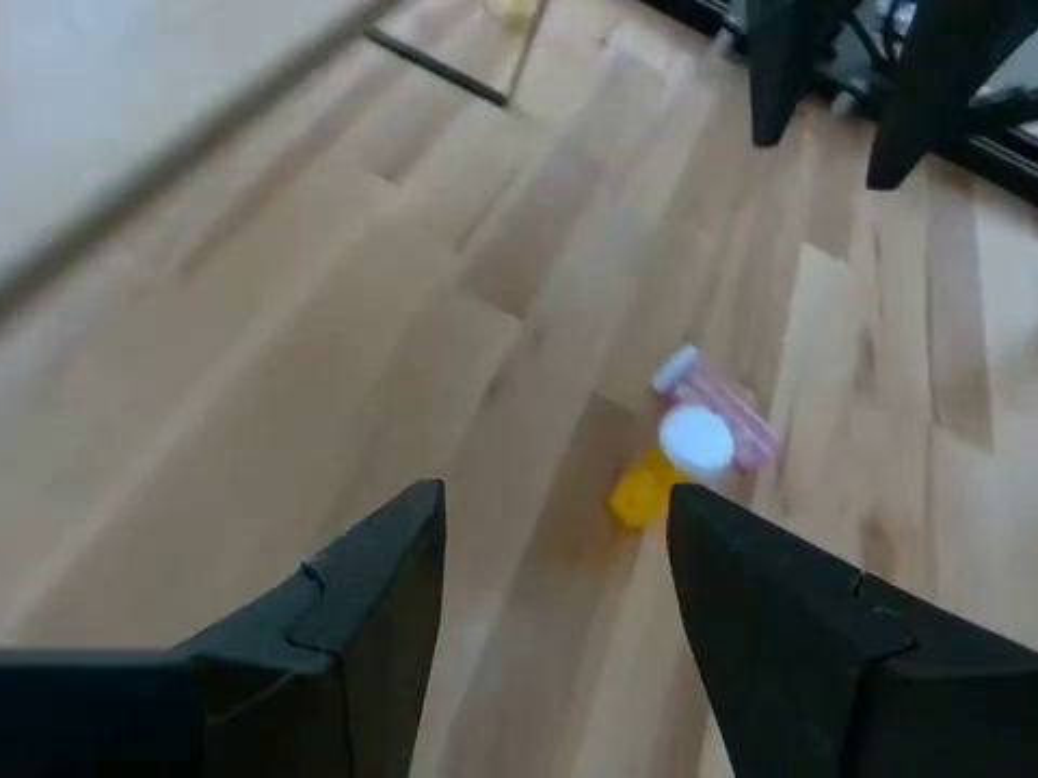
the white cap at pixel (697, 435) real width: 1 in
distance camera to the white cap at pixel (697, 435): 10 in
